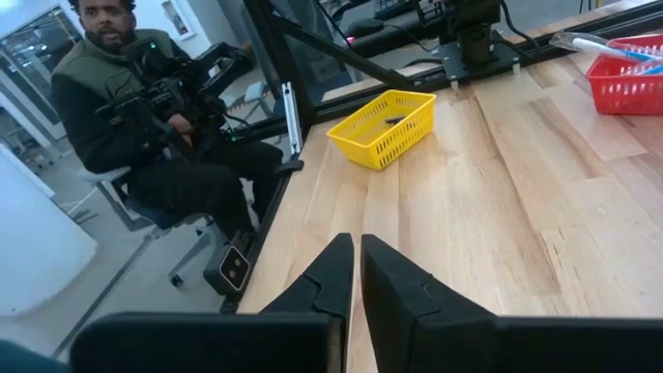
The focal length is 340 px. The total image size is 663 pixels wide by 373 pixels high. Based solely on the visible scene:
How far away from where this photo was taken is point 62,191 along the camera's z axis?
3.852m

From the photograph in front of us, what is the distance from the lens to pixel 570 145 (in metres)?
0.408

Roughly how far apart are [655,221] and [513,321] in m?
0.377

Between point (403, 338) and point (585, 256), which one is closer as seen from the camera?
point (403, 338)

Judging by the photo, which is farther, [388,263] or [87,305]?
[87,305]

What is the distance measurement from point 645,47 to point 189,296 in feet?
6.115

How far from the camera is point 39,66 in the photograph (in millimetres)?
3730

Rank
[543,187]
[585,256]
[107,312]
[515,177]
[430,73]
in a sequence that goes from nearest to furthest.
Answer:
1. [585,256]
2. [543,187]
3. [515,177]
4. [430,73]
5. [107,312]

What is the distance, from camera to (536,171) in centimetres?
39.5

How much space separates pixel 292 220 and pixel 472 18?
1.511 feet

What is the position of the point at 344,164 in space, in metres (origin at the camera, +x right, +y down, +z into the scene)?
(0.027, -0.041, 0.570)

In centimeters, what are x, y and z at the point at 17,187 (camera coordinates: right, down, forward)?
(-209.2, -1.1, 223.1)

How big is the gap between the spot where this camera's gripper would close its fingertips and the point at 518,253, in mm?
277

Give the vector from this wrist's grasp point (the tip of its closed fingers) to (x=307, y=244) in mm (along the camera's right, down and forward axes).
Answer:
(-39, 55, 336)

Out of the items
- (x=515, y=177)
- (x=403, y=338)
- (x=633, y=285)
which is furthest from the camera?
(x=515, y=177)

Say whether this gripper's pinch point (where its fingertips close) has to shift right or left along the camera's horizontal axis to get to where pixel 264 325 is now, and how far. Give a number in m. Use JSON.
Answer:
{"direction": "left", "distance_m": 0.017}

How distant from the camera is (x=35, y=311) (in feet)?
7.107

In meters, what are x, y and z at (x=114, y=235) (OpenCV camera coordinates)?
(-1.698, 0.373, 2.641)

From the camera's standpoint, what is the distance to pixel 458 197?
1.343ft

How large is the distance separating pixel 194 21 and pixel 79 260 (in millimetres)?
4137

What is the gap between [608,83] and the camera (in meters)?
0.397

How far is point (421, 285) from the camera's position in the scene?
0.070 meters

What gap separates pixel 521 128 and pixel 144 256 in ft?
7.717

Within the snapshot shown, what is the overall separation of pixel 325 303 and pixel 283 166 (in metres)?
0.575

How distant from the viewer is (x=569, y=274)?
0.288 meters

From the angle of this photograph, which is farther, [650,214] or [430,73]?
[430,73]

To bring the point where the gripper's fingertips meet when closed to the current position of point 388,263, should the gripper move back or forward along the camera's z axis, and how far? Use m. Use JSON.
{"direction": "back", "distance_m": 0.027}
